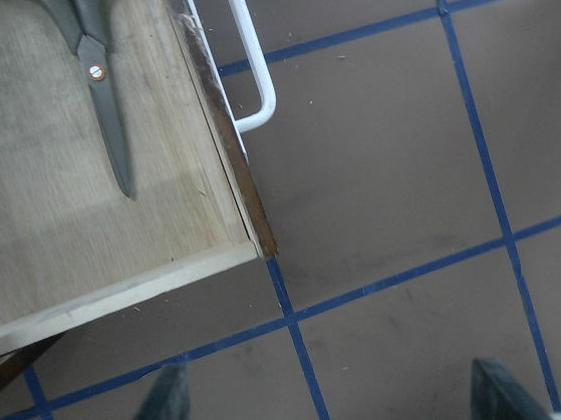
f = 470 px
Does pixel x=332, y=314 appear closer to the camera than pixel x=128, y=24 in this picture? no
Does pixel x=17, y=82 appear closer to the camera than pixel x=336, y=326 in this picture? yes
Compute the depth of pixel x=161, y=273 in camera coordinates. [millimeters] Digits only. 289
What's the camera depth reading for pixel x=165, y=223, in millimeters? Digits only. 312
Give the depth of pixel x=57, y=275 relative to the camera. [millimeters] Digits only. 302
